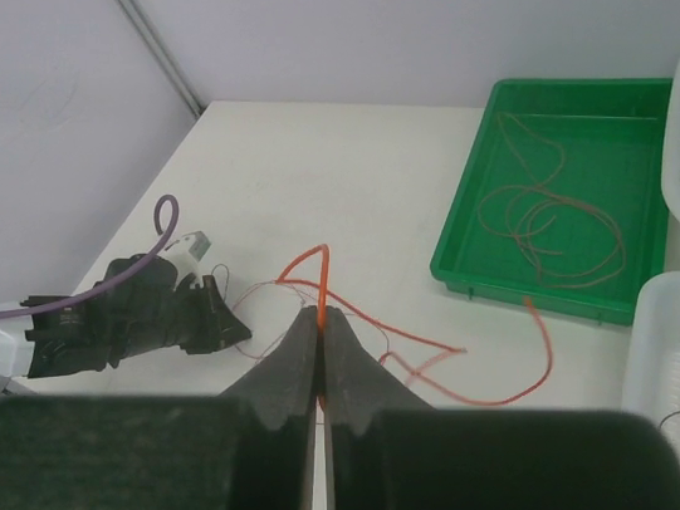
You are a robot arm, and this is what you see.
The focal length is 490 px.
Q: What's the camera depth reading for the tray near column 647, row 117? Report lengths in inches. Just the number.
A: 28.6
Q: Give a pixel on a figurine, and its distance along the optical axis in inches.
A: not visible
